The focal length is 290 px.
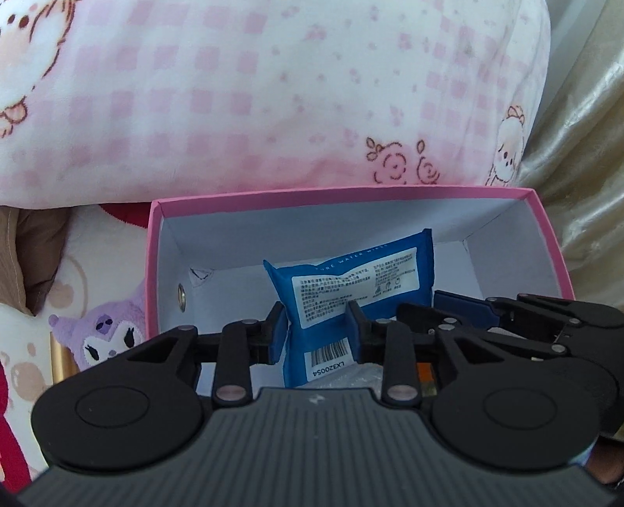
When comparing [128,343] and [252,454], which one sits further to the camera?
[128,343]

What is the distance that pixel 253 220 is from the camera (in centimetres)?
15.9

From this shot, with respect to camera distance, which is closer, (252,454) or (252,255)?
(252,454)

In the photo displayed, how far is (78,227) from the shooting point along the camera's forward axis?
20.2 cm

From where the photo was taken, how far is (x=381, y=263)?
16.7cm

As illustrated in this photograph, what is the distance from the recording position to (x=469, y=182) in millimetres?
262

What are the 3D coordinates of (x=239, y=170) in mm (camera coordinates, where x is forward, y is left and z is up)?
(197, 53, 49)

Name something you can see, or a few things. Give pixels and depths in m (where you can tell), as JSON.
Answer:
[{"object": "pink-checked pillow", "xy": [273, 98], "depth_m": 0.178}, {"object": "pink box", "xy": [154, 250], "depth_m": 0.119}, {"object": "purple plush toy", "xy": [109, 335], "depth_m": 0.150}, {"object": "gold-capped bottle", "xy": [59, 359]}, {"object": "gold curtain", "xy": [585, 156]}]

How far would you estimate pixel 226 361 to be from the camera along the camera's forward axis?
7.4 centimetres

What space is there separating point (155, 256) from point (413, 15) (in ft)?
0.81

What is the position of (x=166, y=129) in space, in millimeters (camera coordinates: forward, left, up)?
(154, 91, 68)

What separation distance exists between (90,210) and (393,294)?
0.27 meters

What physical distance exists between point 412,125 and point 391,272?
0.13m

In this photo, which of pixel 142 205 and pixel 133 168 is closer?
pixel 133 168

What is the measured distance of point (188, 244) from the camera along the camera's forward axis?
0.17 metres

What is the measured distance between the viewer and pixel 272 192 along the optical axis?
0.460 feet

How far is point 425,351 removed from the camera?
90 mm

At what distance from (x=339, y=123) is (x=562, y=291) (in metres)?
0.23
